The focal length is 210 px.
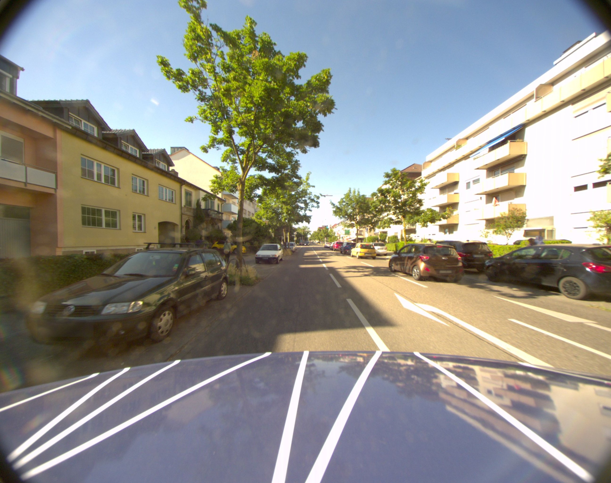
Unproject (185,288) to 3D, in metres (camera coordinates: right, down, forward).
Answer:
(-2.27, 0.83, 4.01)

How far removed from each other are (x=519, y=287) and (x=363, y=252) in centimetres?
1116

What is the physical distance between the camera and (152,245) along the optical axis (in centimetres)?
1855

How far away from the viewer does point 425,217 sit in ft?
49.7

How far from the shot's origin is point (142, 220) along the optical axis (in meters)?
17.7

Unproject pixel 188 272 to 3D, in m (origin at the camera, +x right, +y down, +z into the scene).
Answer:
(-2.51, 0.61, 4.57)

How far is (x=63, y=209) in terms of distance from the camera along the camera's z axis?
465 inches

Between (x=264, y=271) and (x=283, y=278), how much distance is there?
269 cm

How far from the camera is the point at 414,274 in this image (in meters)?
8.44

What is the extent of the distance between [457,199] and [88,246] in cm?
3591

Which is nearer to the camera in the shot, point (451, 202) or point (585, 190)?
point (585, 190)

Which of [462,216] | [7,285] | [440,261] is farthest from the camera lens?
[462,216]

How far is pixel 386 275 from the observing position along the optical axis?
34.3 feet

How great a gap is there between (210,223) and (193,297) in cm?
2659

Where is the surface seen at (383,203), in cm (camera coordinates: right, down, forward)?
(679, -357, 1900)

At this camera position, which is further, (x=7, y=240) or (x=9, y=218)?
(x=9, y=218)

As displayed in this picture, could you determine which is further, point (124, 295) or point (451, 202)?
point (451, 202)

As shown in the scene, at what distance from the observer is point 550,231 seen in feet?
55.4

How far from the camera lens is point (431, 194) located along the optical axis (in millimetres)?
34116

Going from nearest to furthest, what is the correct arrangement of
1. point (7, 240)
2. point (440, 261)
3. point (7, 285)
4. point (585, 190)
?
point (7, 285) → point (440, 261) → point (7, 240) → point (585, 190)

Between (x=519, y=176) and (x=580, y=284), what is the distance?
19081 millimetres

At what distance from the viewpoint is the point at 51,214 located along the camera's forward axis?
11.6 metres

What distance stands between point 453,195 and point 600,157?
1308 cm
